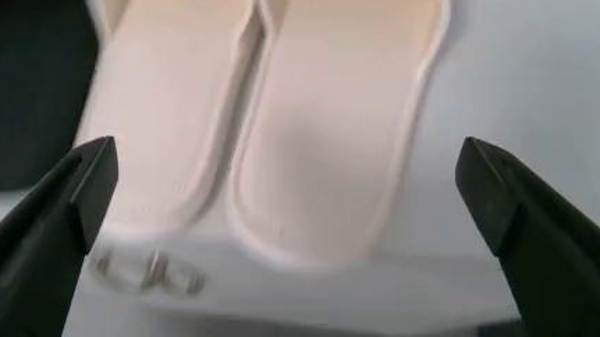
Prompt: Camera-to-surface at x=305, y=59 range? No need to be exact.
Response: 27 cm

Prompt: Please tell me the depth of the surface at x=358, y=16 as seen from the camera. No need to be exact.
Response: 27 cm

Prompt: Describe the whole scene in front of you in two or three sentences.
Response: Two pale, rounded, flat items with raised rims lie side by side on a light grey surface, with a small shiny looped object near them. A dark area fills the upper left corner, and my gripper's fingers reach in from both sides. The picture is rather blurry.

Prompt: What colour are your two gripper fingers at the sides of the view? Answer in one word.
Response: Black

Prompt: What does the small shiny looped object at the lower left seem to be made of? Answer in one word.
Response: Metal

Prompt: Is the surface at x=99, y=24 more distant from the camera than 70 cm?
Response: No

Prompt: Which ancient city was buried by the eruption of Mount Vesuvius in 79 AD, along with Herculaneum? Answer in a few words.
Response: Pompeii, in Roman Italy

